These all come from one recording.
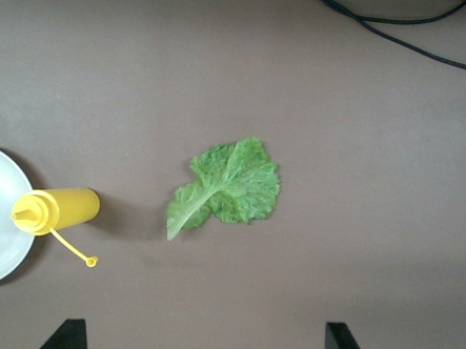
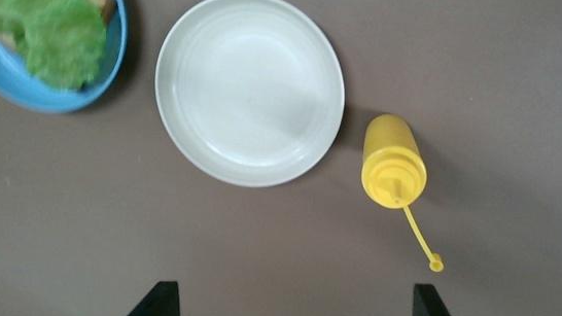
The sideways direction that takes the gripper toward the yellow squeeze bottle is right.
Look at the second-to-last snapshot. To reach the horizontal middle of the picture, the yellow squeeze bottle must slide right.
